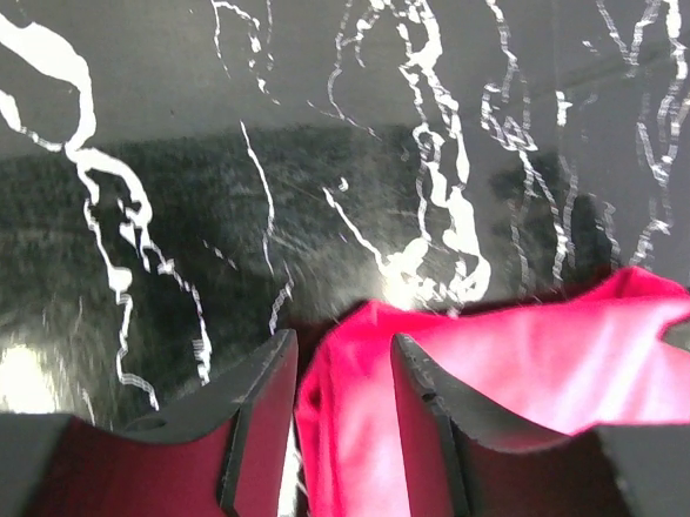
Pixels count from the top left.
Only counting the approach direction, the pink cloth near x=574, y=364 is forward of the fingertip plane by 2.4 centimetres.
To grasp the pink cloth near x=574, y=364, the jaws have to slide right.
